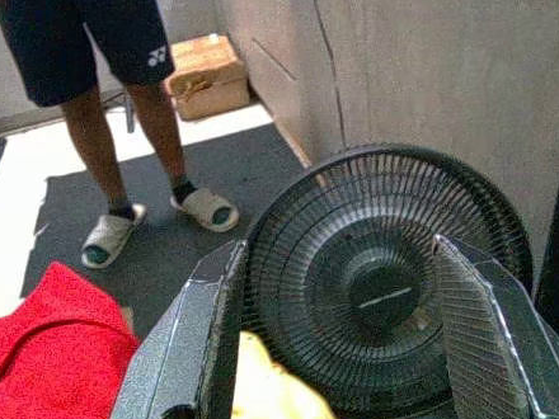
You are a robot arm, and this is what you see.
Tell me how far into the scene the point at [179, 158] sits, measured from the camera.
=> The point at [179, 158] appears at a camera distance of 1378 millimetres.
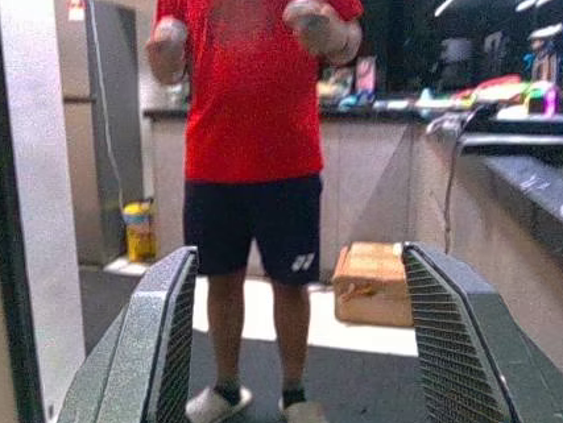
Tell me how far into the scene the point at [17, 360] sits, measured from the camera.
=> The point at [17, 360] appears at a camera distance of 1154 millimetres.
